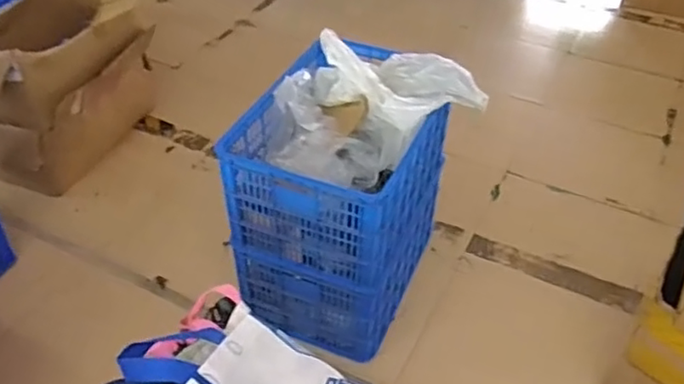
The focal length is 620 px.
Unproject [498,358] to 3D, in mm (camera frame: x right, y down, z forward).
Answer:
(417, 442, 1659)

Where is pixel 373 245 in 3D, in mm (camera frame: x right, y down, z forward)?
(70, 117, 1370)

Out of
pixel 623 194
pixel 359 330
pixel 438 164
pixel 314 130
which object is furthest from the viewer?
pixel 623 194

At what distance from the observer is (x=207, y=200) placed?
222.2cm

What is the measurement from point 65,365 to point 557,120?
2012 mm

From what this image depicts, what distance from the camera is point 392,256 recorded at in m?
1.53

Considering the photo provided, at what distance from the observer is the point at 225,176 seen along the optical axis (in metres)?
1.39

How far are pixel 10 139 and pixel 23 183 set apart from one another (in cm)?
21.3

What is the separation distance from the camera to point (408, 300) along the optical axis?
1.80 m

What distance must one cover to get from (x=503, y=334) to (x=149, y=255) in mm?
1239

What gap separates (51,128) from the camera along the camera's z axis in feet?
6.21

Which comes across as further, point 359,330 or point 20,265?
point 20,265

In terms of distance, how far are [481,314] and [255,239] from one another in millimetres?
651

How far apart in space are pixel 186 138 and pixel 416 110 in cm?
113.3

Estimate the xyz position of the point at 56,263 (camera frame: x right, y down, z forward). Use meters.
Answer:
(-0.802, 0.202, 1.752)

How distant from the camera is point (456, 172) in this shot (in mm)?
2221

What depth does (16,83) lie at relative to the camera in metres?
1.82

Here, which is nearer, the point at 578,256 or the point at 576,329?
the point at 576,329

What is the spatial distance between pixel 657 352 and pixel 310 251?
783 millimetres

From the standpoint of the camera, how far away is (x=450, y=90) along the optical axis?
1.51 meters

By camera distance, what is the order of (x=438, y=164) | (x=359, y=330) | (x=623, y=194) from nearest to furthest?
(x=359, y=330) → (x=438, y=164) → (x=623, y=194)

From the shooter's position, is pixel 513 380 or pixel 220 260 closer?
pixel 513 380

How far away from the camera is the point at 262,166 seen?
134.9 cm
